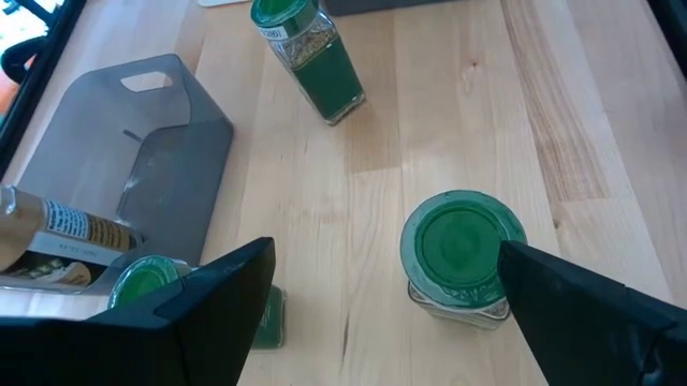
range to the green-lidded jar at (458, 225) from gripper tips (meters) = 0.037
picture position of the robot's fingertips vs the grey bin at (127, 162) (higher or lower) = lower
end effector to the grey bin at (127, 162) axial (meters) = 0.254
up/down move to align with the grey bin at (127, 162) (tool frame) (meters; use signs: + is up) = -0.035
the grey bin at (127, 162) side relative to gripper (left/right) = left
